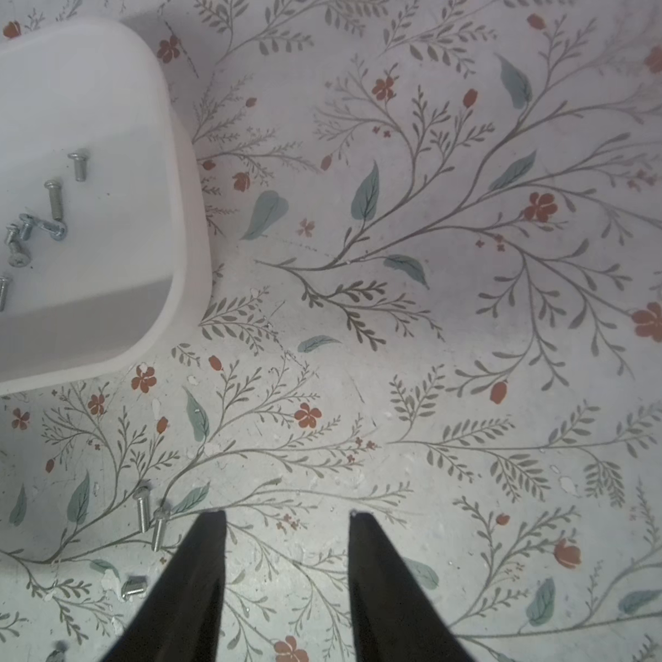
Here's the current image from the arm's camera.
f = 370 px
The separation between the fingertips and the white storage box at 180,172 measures 14 centimetres.
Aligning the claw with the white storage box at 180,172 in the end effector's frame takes 5 centimetres to the left and 7 centimetres up.
